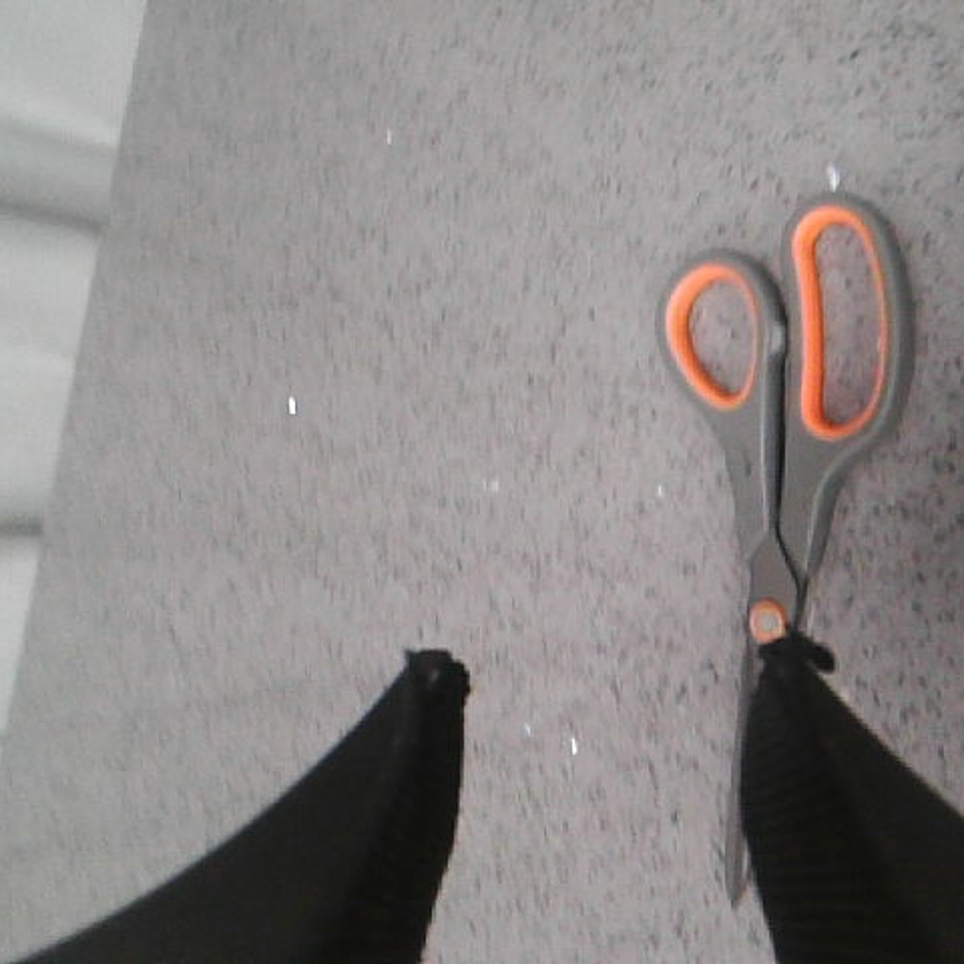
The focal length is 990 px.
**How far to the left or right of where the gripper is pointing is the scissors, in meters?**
right 0.054 m

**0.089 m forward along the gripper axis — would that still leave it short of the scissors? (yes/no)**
yes

